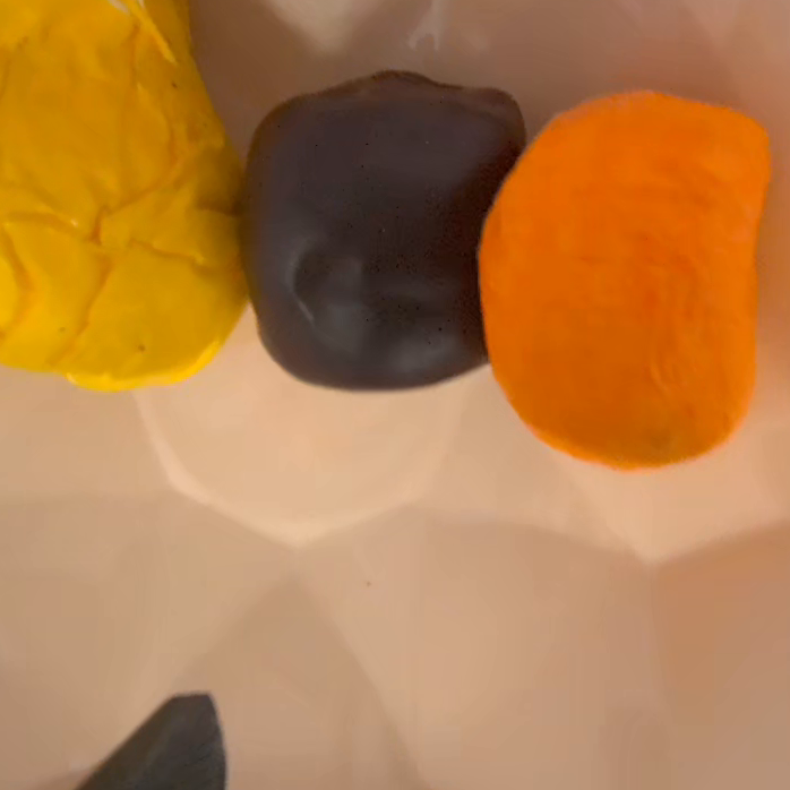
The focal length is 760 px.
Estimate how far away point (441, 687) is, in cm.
17.0
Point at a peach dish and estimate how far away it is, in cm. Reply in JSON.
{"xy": [470, 641], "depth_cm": 17.1}
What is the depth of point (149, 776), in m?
0.079
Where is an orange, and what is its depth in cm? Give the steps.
Pixel: (629, 281)
Edges: (478, 269), (759, 290)
Size in pixels = √((759 − 478)² + (290 − 269)²) = 282 px
True size ≈ 4.2 cm
Depth = focal length × true size / size in pixels = 760 × 4.2 / 282 = 11.3 cm
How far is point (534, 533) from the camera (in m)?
0.174
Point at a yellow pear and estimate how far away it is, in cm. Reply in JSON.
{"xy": [48, 155], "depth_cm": 12.0}
